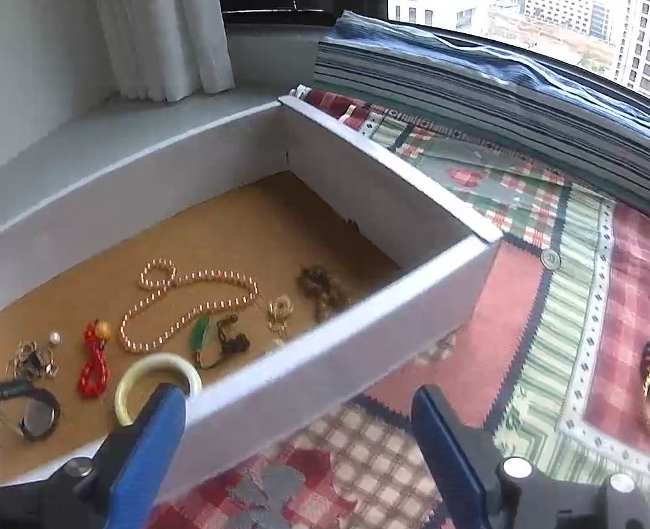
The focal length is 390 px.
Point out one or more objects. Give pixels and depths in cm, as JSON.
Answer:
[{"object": "patchwork quilt", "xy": [494, 383], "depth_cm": 29.3}]

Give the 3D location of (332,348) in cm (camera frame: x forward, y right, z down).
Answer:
(21.7, 0.4, 4.7)

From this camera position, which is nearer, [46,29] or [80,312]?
[80,312]

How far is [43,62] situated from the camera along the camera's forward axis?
662mm

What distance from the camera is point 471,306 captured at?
0.328 meters

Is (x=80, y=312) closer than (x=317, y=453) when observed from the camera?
No

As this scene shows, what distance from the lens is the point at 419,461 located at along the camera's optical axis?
0.836 feet

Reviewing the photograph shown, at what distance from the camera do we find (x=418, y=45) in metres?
0.564

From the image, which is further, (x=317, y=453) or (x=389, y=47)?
(x=389, y=47)

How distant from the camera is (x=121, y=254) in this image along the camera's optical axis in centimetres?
41.1

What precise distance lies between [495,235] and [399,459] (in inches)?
7.00

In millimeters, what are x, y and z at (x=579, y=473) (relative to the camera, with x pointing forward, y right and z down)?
(230, 207, 161)

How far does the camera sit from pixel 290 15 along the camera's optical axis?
2.423ft

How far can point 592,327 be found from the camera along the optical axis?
12.68 inches

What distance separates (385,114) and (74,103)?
30.36 inches

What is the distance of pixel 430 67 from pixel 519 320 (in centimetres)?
40.5

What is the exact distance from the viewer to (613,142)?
0.420 m

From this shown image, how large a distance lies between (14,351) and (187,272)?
0.222 m
